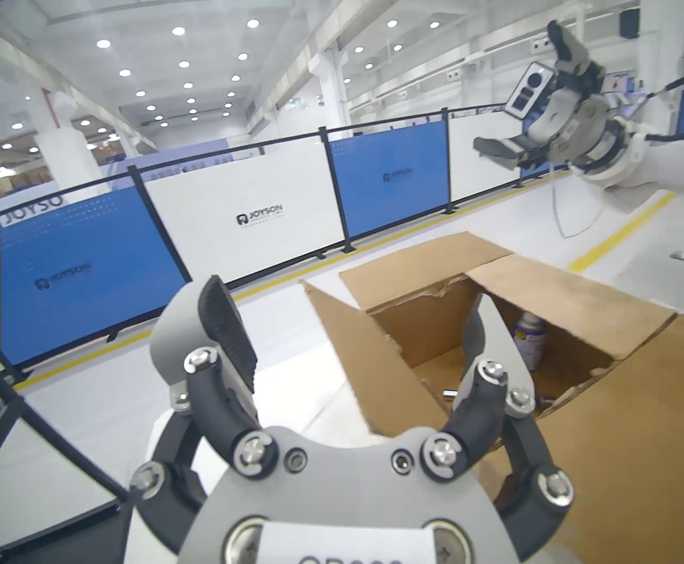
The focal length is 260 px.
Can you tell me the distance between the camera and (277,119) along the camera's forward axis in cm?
778.1

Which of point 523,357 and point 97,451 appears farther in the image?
point 97,451

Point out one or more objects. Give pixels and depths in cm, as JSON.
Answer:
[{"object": "small bottle", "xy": [529, 334], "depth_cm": 37.7}]

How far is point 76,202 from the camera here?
159.0 centimetres

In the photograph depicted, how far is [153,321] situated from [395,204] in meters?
2.475

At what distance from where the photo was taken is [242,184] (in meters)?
1.997

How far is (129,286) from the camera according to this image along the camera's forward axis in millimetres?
1870

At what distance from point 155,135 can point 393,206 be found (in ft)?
27.277

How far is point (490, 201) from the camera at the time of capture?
307.6cm

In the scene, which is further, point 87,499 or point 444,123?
point 444,123

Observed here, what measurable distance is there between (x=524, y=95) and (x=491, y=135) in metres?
3.250

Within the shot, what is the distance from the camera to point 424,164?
8.702 feet

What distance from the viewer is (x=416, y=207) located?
9.132 feet

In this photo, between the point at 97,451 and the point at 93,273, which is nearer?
the point at 97,451

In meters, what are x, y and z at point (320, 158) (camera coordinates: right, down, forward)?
(-0.244, -1.072, 2.198)

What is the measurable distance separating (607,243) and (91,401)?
3564 millimetres

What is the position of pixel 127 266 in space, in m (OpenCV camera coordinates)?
(-1.646, -0.118, 1.825)

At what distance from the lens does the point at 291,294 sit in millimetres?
2052
